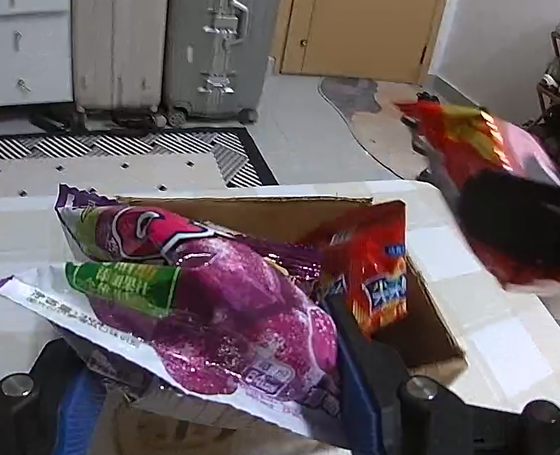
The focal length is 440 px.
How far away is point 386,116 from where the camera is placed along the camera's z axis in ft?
7.39

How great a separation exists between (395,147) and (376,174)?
1.013 feet

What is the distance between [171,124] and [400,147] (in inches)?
41.84

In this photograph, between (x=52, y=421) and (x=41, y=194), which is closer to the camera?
(x=52, y=421)

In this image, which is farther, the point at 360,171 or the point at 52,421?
the point at 360,171

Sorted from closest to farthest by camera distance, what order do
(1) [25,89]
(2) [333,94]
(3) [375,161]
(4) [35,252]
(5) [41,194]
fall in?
(4) [35,252], (5) [41,194], (1) [25,89], (3) [375,161], (2) [333,94]

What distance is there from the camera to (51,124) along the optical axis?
1544mm

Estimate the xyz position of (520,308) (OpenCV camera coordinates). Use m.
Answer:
(0.351, 0.123, 0.563)

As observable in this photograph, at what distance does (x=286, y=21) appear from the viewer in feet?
7.29

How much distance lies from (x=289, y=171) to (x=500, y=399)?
1291 millimetres

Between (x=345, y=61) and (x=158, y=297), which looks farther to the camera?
(x=345, y=61)

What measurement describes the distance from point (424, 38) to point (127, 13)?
194.4 cm

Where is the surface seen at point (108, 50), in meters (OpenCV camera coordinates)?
(-0.640, -0.666, 1.471)

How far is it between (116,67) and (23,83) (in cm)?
39.3

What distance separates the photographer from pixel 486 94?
2354 millimetres

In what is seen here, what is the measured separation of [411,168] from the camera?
1.88 meters

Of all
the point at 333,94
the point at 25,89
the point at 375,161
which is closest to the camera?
the point at 25,89

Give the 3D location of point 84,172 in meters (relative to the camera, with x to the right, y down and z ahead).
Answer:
(-0.657, -0.182, 1.372)

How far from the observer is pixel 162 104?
1725 mm

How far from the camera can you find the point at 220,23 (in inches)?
59.47

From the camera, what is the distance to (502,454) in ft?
0.24

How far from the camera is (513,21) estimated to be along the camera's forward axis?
1994 mm

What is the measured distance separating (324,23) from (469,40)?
3.121ft
